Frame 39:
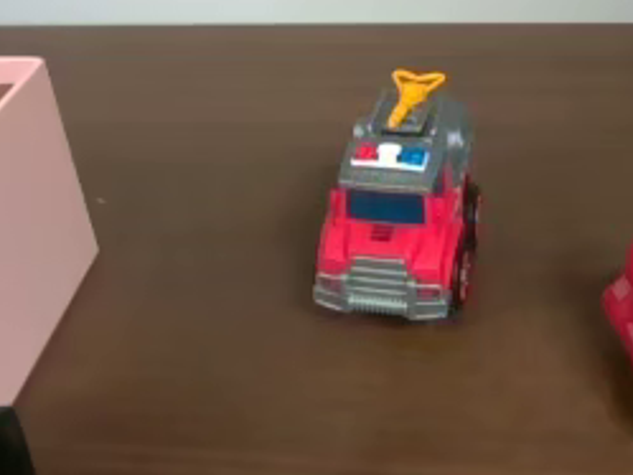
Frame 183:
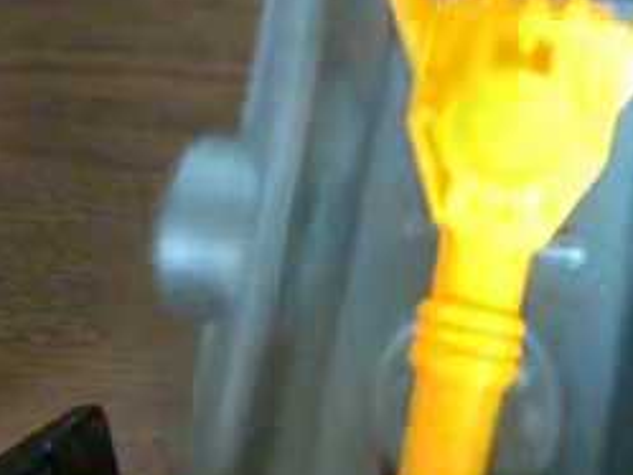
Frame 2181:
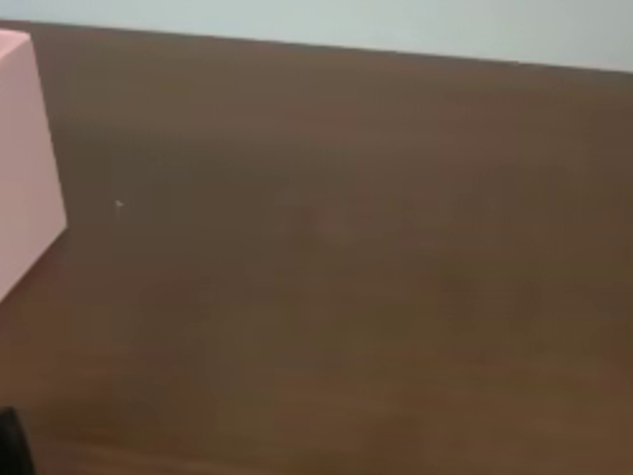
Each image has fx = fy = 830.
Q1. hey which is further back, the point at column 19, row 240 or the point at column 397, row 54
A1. the point at column 397, row 54

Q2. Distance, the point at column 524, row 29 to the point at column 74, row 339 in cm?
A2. roughly 38.6 cm

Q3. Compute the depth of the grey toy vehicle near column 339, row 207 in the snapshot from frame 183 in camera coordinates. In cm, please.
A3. roughly 5.8 cm

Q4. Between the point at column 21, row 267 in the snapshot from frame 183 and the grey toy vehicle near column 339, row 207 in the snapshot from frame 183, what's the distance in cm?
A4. roughly 9.2 cm

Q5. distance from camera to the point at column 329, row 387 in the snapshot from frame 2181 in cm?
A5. roughly 34.3 cm

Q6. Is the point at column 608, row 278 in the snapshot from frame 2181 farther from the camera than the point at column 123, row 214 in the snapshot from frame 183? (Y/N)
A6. Y

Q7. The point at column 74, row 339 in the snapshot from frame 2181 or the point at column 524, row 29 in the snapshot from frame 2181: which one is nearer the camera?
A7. the point at column 74, row 339 in the snapshot from frame 2181

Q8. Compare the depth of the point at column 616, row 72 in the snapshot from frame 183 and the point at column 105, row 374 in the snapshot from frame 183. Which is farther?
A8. the point at column 105, row 374 in the snapshot from frame 183

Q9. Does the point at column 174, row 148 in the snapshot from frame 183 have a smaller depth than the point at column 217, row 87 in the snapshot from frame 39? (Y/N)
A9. Y

